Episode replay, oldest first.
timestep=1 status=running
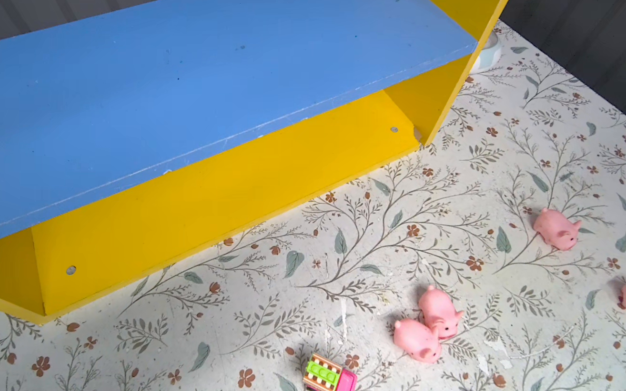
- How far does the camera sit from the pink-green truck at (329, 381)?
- ~0.267 m
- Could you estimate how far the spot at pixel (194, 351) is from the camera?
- ~0.299 m
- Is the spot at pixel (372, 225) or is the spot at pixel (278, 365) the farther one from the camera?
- the spot at pixel (372, 225)
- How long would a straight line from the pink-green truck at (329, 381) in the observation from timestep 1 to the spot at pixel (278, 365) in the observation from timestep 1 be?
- ~0.059 m
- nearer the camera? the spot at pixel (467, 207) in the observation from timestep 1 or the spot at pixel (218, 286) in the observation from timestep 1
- the spot at pixel (218, 286) in the observation from timestep 1
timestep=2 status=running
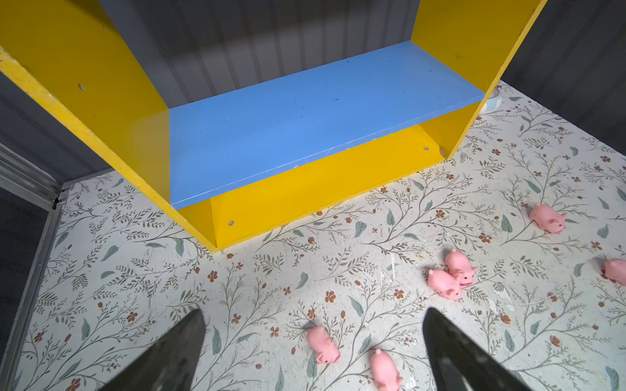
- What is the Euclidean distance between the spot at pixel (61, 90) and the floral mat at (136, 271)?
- ~0.315 m
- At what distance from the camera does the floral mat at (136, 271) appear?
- ~0.381 m
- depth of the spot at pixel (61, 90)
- ~0.166 m
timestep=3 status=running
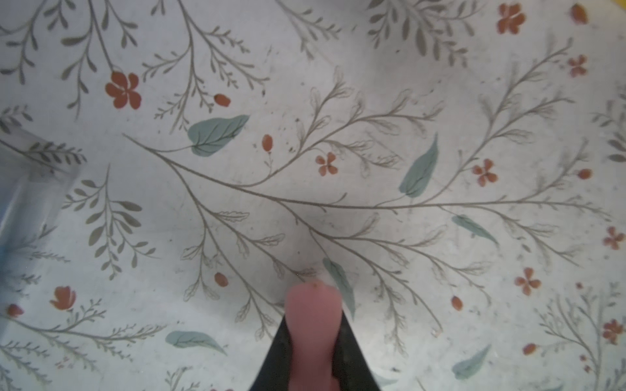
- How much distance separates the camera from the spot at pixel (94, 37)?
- ~0.111 m
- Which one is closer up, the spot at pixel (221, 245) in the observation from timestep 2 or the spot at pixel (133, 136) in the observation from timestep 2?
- the spot at pixel (133, 136) in the observation from timestep 2
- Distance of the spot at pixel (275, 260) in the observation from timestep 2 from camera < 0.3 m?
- no
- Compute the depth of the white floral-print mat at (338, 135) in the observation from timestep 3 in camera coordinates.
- ~0.117 m
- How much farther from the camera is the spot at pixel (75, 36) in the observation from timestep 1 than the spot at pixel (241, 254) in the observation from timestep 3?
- 0.191 m
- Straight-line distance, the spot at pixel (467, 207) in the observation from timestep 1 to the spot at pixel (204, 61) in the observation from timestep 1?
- ~0.341 m
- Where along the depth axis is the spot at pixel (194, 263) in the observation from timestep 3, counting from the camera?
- ~0.115 m
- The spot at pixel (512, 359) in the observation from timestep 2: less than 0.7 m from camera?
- yes
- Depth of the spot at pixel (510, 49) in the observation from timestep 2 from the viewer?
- ~0.299 m
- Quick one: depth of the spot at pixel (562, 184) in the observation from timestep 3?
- ~0.122 m
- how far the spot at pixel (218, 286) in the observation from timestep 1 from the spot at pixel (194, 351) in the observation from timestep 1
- ~0.065 m
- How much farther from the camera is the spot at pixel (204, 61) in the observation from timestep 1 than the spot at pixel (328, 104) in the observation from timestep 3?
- 0.187 m
